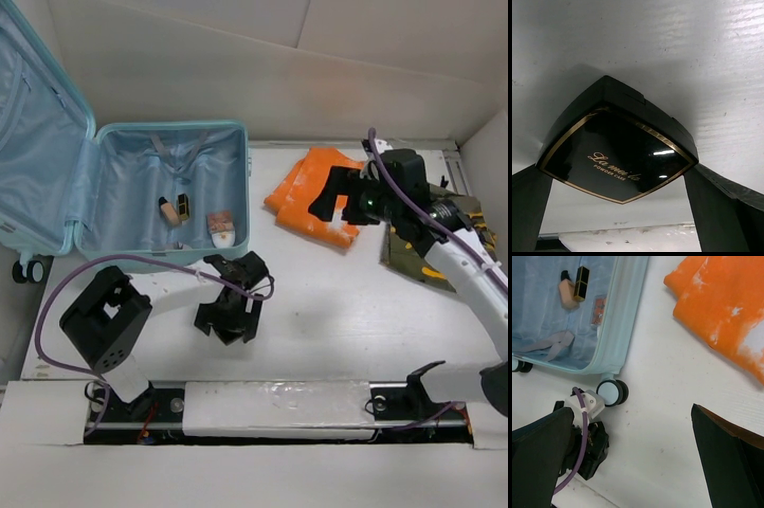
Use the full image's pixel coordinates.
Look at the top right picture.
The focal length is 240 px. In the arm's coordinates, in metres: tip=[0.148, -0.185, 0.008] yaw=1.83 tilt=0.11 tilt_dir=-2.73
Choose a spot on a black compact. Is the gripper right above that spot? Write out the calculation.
Black compact: at (619, 162)
Spot straight below the gripper: (617, 164)
Offset right in the image ~ 0.003 m
Offset up in the image ~ 0.023 m
Image right, in the arm's axes = (cos(yaw), sin(yaw)) = (cos(1.83), sin(1.83)) = (-0.256, 0.967)
Image up, in the arm's axes = (-sin(yaw), cos(yaw)) = (-0.967, -0.256)
Move = offset right * image right + offset up * image up = 0.003 * (-0.256, 0.967) + 0.023 * (-0.967, -0.256) = (-0.023, -0.003) m
Target = tip + move = (0.148, -0.185) + (-0.023, -0.003) = (0.125, -0.188) m
Length of the move = sqrt((-0.023)**2 + (-0.003)**2) = 0.023 m
Lined up (within 0.02 m)? 0.023 >= 0.02, so no
